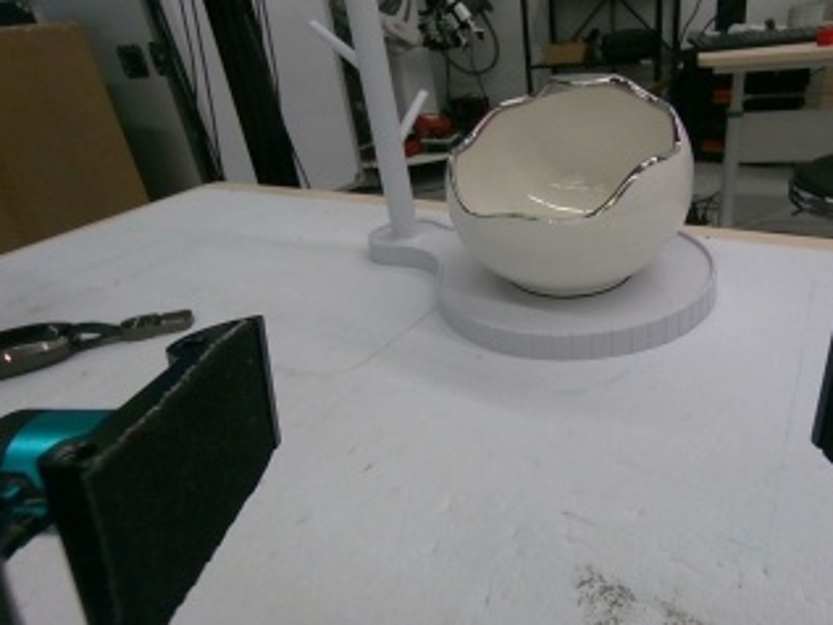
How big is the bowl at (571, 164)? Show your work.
True size ≈ 12.4 cm
Edges: (462, 242), (681, 133)
Size in the image = √((681 - 462)² + (242 - 133)²) = 245 px
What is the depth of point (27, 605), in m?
0.20
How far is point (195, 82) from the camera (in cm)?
152.1
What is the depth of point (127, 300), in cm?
41.8
